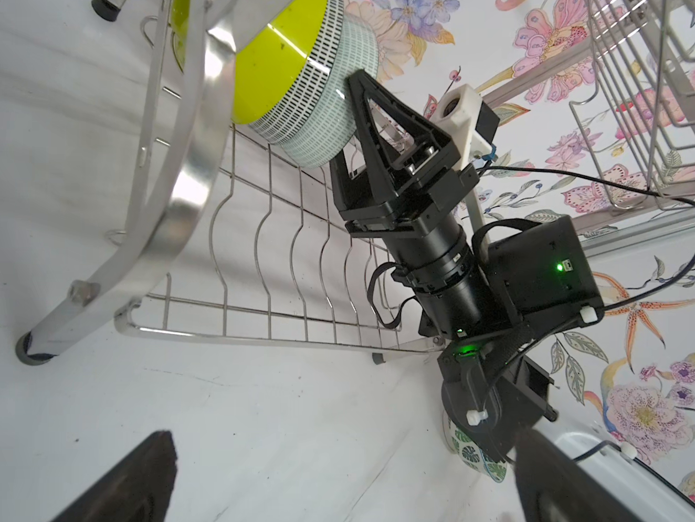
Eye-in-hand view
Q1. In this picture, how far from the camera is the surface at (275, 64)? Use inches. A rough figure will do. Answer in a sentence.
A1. The surface at (275, 64) appears at a camera distance of 8 inches.

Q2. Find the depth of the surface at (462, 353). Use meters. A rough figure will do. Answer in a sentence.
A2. The distance between the lens and the surface at (462, 353) is 0.27 meters.

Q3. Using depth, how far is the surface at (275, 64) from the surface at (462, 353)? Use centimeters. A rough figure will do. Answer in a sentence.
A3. The surface at (462, 353) lies at a distance from the surface at (275, 64) of about 22 centimeters.

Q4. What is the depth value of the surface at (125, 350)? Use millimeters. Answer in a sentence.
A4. From where the picture was taken, the surface at (125, 350) is about 206 millimeters away.

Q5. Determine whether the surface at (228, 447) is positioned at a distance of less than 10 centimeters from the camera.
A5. No.

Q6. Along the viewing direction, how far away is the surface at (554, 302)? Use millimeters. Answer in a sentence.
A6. The z-distance from the camera to the surface at (554, 302) is 246 millimeters.

